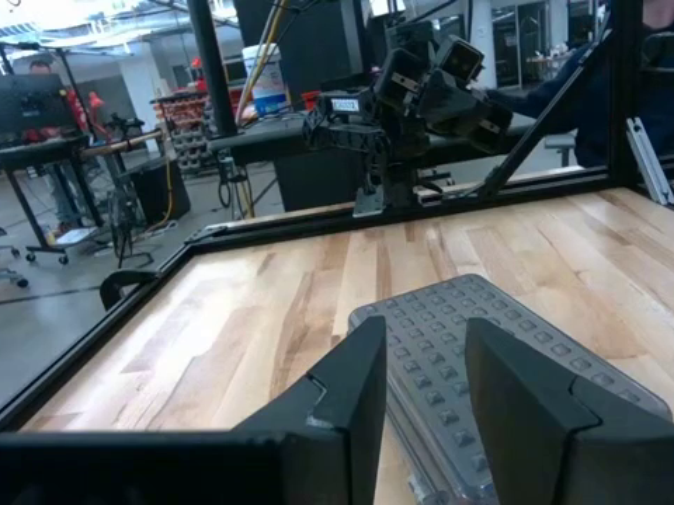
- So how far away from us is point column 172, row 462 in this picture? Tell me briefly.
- Along the camera's viewing axis, point column 172, row 462 is 0.037 m out.
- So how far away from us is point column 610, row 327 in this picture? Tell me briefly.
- Along the camera's viewing axis, point column 610, row 327 is 0.381 m out.
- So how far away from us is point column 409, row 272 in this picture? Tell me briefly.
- Along the camera's viewing axis, point column 409, row 272 is 0.570 m out.
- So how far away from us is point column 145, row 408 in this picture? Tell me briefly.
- Along the camera's viewing axis, point column 145, row 408 is 0.421 m out.
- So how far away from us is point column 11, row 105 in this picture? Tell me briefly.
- Along the camera's viewing axis, point column 11, row 105 is 3.759 m out.
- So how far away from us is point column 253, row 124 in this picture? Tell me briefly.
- Along the camera's viewing axis, point column 253, row 124 is 1.273 m out.
